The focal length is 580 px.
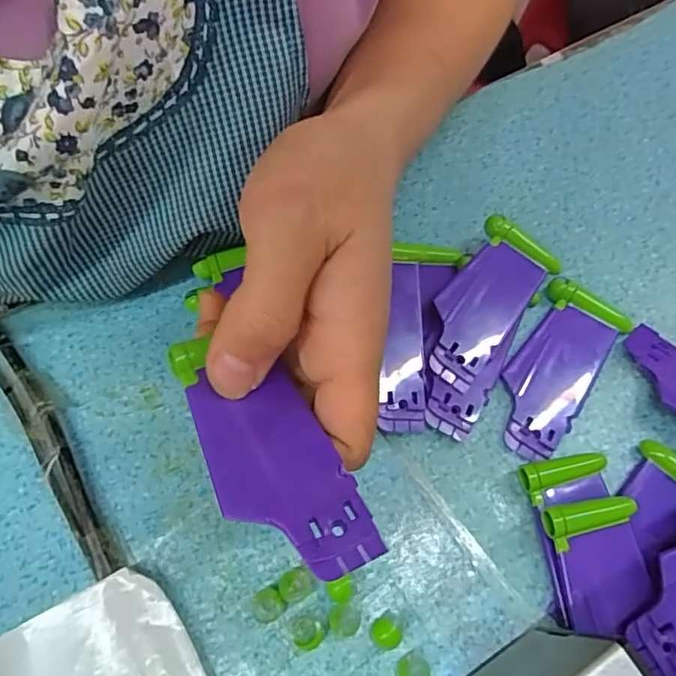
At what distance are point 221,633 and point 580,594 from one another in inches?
5.52

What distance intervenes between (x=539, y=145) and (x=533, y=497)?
20.6 centimetres

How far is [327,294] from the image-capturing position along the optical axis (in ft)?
0.568

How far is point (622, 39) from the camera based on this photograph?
37.4 cm

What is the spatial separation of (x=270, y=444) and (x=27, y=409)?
0.470ft

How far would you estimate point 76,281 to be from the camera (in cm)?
27.2

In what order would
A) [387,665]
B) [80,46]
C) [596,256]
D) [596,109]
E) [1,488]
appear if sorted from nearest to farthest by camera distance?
[80,46] → [387,665] → [1,488] → [596,256] → [596,109]

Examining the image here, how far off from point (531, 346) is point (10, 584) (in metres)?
0.247

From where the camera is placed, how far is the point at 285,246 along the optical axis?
16.4 centimetres

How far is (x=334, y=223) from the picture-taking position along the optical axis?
0.168 metres

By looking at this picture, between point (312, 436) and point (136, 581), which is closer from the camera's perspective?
point (312, 436)

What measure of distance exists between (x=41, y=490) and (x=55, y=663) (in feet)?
0.226

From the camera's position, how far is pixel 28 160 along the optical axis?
18.4 centimetres

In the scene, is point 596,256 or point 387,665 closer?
point 387,665

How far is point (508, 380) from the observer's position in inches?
10.50

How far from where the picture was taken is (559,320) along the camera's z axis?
279 mm

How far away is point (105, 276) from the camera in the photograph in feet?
0.883

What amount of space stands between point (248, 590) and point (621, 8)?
2.413 feet

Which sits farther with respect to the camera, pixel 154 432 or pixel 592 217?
pixel 592 217

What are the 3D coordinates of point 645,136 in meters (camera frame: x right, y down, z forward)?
(0.181, -0.118, 0.339)

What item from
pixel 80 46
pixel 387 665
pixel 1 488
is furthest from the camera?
pixel 1 488

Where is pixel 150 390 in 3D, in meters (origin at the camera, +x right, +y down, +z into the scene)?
(-0.087, 0.024, 0.267)

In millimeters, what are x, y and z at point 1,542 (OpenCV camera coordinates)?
(-140, 85, 241)
